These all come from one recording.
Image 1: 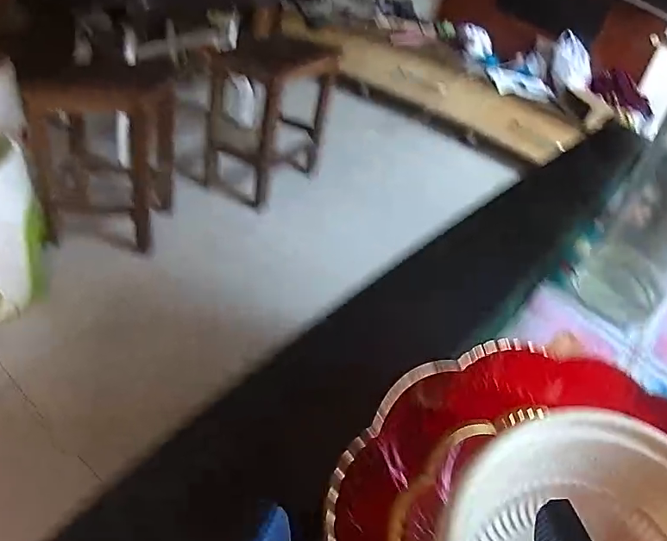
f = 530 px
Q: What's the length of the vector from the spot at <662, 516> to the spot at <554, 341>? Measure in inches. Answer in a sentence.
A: The distance separating the spot at <662, 516> and the spot at <554, 341> is roughly 5.4in.
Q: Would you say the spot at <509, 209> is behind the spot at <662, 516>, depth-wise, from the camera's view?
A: yes
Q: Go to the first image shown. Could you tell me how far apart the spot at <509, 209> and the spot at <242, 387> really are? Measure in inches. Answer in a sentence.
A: The actual distance between the spot at <509, 209> and the spot at <242, 387> is close to 10.3in.
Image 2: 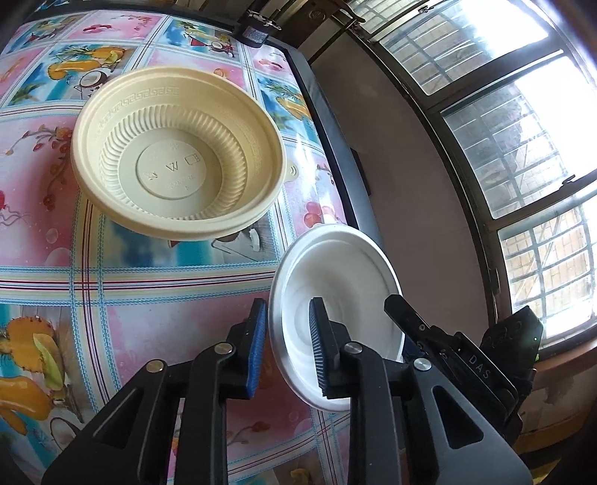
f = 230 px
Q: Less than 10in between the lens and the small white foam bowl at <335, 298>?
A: yes
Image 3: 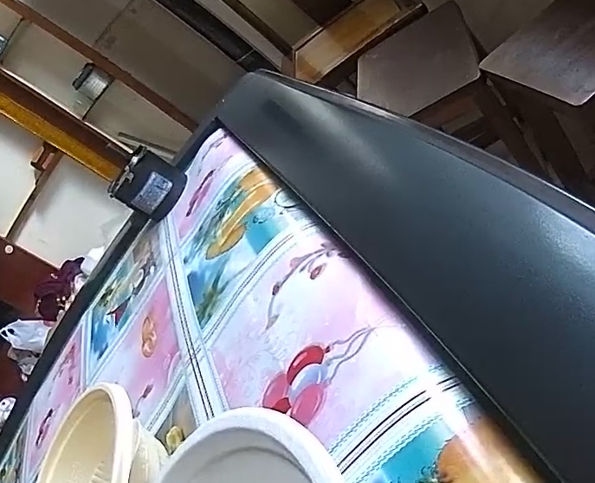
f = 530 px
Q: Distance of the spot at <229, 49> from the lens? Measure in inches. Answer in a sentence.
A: Seen from the camera, the spot at <229, 49> lies at a depth of 74.7in.
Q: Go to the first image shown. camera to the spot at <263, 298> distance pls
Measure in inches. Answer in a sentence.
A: The spot at <263, 298> lies at roughly 52.8in from the camera.
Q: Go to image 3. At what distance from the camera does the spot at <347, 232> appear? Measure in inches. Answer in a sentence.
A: The camera is separated from the spot at <347, 232> by 9.9in.
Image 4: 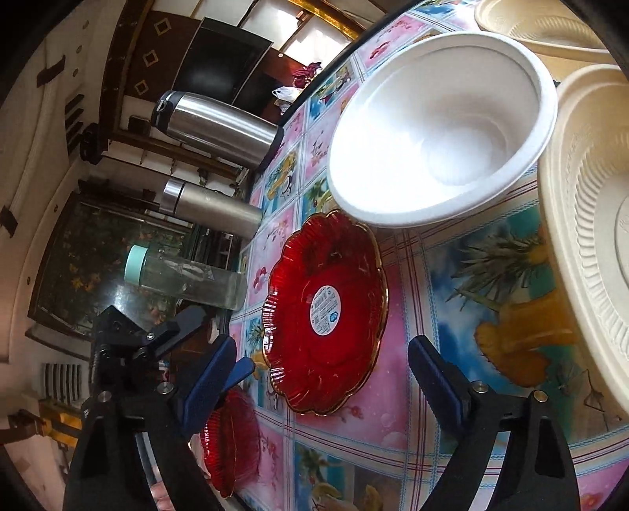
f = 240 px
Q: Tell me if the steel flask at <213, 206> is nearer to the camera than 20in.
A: yes
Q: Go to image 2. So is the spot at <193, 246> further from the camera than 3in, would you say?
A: yes
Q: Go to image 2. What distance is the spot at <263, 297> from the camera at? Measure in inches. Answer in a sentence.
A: The spot at <263, 297> sits 6.4in from the camera.
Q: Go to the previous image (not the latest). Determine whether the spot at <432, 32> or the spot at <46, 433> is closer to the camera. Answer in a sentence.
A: Looking at the spot at <432, 32> and the spot at <46, 433>, the camera sits closer to the spot at <46, 433>.
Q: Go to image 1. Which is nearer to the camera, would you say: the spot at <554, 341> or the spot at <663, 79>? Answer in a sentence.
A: For the spot at <554, 341> versus the spot at <663, 79>, closer to the camera is the spot at <554, 341>.
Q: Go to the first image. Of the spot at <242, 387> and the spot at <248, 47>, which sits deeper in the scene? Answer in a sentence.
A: Checking the spot at <242, 387> against the spot at <248, 47>, the farther from the camera turns out to be the spot at <248, 47>.
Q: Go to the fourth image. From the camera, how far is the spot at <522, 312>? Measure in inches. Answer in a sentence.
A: The estimated depth of the spot at <522, 312> from the camera is 3.3in.
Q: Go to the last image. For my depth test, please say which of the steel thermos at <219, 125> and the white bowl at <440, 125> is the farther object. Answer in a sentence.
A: Of the steel thermos at <219, 125> and the white bowl at <440, 125>, the camera is farther from the steel thermos.
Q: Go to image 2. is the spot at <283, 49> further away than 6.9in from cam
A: yes
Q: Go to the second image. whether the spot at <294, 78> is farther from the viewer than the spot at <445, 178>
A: no
